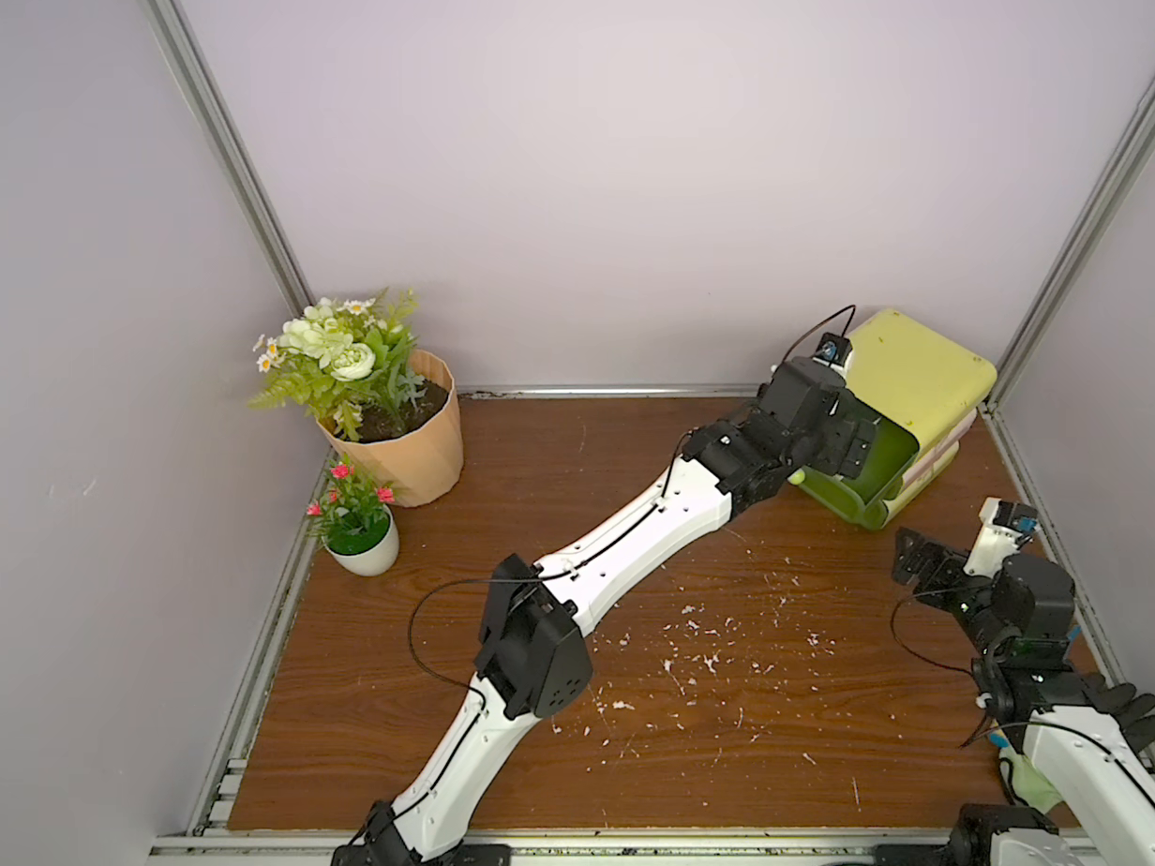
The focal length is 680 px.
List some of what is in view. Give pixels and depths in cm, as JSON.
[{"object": "white flowers green plant", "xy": [352, 363], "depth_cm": 84.4}, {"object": "pink flowers small plant", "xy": [352, 515], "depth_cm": 95.4}, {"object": "small white flower pot", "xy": [376, 559], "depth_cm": 94.9}]
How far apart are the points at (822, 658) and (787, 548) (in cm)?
17.5
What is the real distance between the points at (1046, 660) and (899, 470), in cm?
30.1
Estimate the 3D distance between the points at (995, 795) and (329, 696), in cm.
84.2
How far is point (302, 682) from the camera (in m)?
0.918
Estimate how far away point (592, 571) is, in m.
0.559
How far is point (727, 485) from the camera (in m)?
0.602
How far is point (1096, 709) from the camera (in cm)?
57.7
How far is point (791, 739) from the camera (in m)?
0.854
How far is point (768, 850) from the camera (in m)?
0.781
